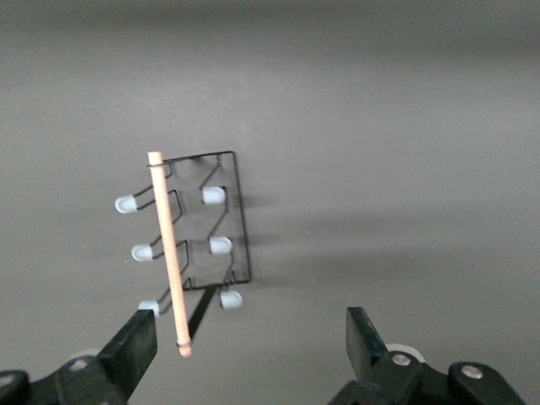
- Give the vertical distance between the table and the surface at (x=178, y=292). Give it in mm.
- Roughly 173 millimetres.
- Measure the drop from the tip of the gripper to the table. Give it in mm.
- Roughly 384 millimetres.
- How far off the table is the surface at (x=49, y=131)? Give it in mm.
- Roughly 0 millimetres.
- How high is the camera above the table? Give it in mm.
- Roughly 535 millimetres.
